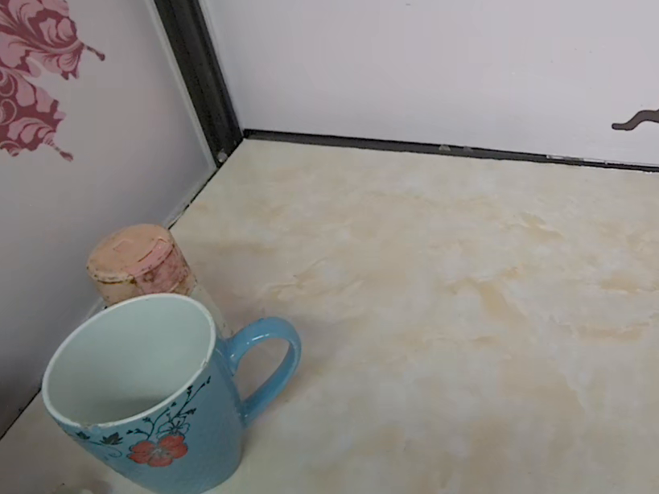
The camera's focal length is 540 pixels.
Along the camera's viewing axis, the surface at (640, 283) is 0.407 m out.
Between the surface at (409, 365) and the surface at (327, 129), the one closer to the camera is the surface at (409, 365).
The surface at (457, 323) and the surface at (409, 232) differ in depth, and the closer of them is the surface at (457, 323).
